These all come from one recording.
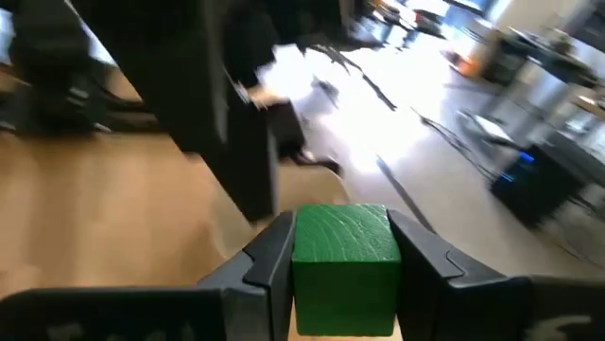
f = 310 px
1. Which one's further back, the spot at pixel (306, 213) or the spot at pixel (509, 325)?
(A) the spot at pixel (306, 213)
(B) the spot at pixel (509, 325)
(A)
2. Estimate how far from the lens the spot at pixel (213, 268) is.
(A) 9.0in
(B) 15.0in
(B)
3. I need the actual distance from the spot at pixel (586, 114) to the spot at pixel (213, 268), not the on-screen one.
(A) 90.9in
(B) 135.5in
(B)
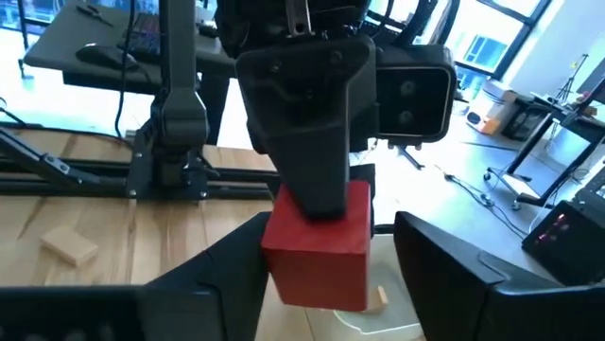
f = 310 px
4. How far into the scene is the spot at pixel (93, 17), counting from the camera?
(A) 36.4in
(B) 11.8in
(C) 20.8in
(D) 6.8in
(A)
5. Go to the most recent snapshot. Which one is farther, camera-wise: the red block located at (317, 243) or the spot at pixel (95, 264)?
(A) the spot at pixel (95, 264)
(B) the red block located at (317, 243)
(A)
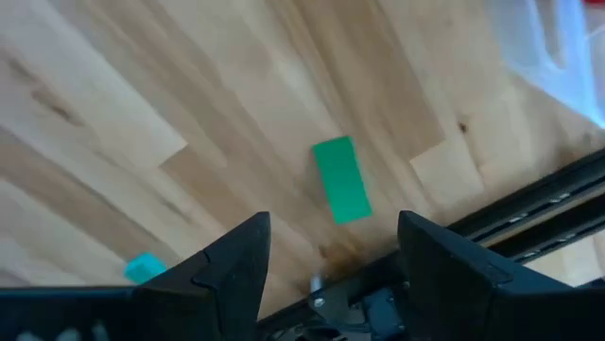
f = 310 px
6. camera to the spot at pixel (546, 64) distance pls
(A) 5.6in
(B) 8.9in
(B)
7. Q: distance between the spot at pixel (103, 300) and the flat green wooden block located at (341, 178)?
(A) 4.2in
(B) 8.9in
(B)
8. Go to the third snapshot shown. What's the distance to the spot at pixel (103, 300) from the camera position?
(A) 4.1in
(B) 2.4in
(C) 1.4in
(C)
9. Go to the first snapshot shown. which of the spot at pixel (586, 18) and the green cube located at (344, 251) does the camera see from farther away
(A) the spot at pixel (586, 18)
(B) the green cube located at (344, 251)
(A)
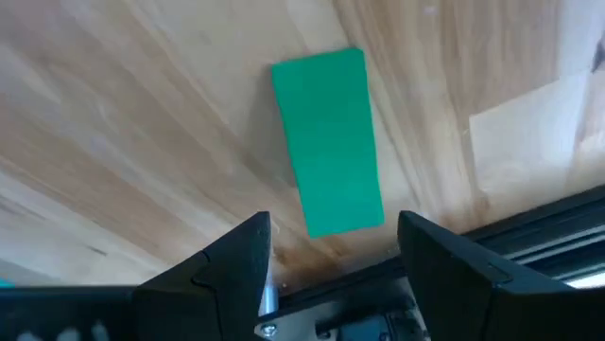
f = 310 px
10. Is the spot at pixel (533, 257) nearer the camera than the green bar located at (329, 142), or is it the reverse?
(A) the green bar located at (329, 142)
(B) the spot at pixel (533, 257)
(A)
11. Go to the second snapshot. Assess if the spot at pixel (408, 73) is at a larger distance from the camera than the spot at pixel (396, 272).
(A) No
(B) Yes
(A)
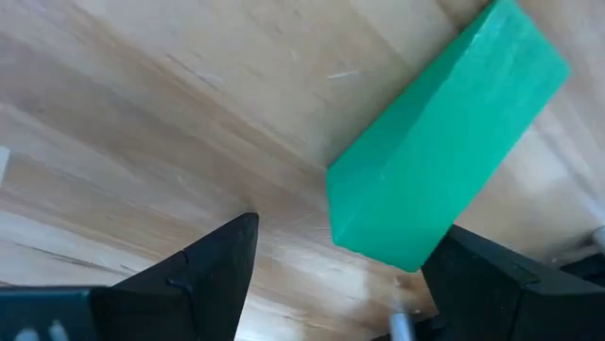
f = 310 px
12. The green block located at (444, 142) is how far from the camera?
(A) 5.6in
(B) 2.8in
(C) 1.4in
(B)
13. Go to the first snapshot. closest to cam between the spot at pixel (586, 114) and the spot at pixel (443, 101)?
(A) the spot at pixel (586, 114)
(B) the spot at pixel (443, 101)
(A)
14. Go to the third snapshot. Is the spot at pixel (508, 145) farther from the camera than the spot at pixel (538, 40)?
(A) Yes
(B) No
(A)
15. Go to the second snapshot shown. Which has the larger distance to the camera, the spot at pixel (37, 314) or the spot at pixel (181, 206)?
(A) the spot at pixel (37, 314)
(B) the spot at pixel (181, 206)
(B)
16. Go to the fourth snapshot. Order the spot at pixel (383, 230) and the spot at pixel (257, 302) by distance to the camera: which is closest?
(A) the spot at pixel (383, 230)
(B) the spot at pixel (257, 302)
(B)
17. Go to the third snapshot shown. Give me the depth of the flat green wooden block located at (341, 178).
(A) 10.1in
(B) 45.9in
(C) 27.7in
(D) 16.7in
(A)
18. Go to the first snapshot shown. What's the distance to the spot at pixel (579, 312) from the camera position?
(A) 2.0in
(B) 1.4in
(B)
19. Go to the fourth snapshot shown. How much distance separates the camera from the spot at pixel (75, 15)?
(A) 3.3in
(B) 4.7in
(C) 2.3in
(A)
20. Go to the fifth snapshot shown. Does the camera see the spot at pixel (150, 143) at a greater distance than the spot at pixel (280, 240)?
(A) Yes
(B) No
(B)
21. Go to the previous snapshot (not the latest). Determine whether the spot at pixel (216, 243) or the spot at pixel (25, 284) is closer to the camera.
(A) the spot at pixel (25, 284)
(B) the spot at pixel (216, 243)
(B)
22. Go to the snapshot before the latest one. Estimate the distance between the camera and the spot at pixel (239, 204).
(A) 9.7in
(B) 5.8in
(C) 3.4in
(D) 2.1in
(B)
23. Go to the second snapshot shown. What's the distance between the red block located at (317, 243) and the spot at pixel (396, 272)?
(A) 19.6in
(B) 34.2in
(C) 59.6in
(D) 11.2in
(A)
